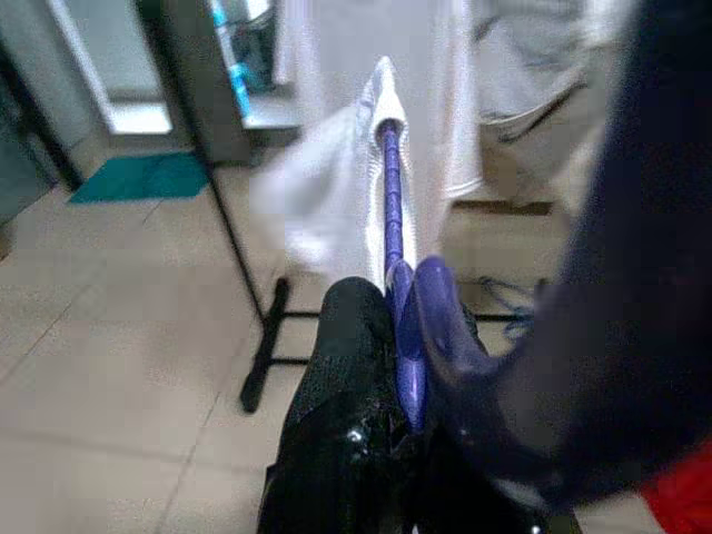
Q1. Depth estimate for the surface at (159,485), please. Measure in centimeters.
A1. The depth is 86.8 cm.

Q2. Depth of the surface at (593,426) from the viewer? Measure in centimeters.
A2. Roughly 5.8 cm from the viewpoint.

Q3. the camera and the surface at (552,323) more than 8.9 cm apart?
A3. no

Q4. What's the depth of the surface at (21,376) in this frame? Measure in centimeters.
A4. That's 108.9 cm.

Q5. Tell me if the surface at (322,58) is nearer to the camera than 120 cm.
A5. yes

